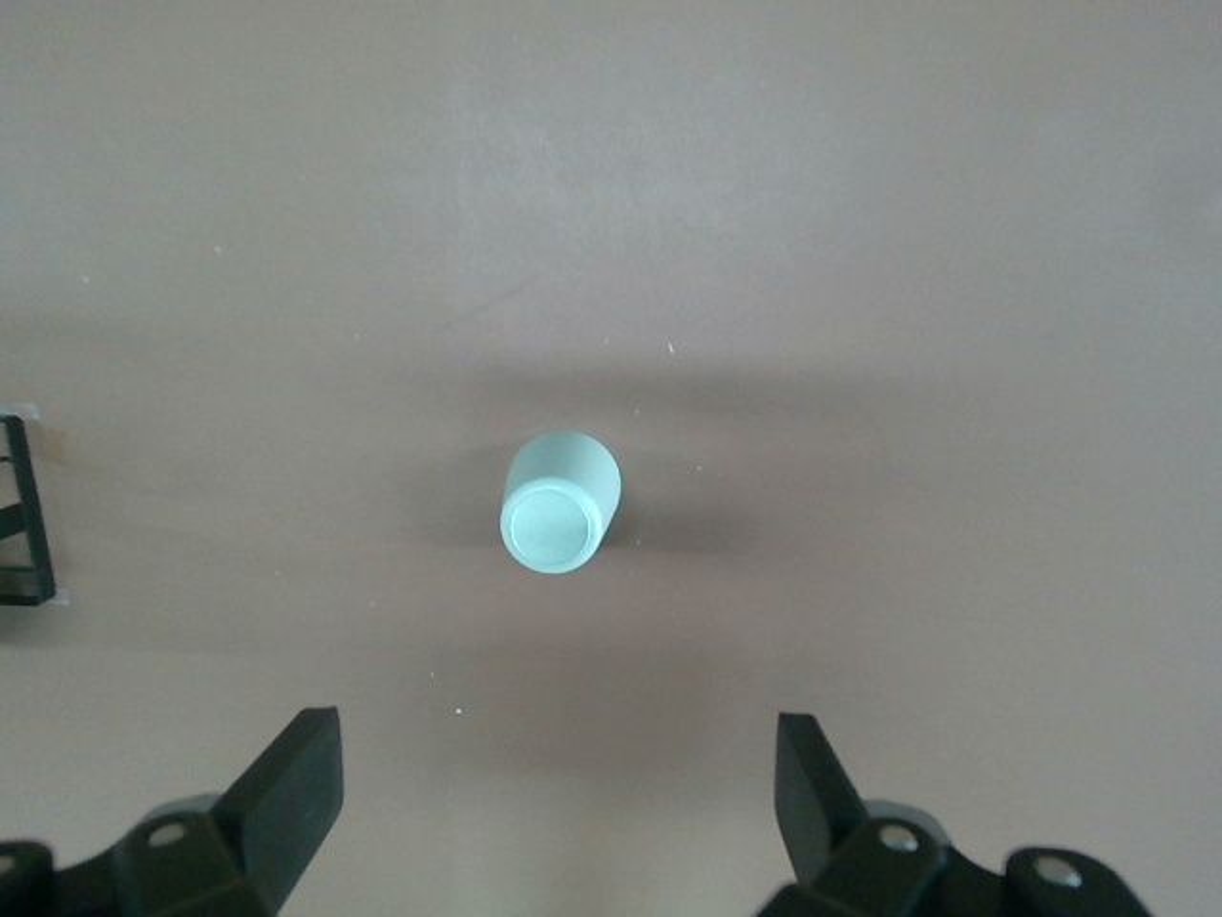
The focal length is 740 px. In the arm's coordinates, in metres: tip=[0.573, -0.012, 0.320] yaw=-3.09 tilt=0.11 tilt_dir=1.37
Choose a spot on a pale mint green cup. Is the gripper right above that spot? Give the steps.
Pale mint green cup: at (558, 503)
Spot straight below the gripper: (607, 442)
Error right in the picture ≈ -0.024 m
Error up in the picture ≈ -0.017 m
Picture right, in the arm's axes = (cos(yaw), sin(yaw)) = (cos(-3.09), sin(-3.09)) = (-0.999, -0.052)
Picture up, in the arm's axes = (-sin(yaw), cos(yaw)) = (0.052, -0.999)
Move = error right * picture right + error up * picture up = -0.024 * (-0.999, -0.052) + (-0.017) * (0.052, -0.999) = (0.023, 0.018) m
Target = tip + move = (0.573, -0.012) + (0.023, 0.018) = (0.596, 0.006) m
Length of the move = sqrt(0.023^2 + 0.018^2) = 0.029 m
Lined up (within 0.02 m)? 0.029 >= 0.02, so no
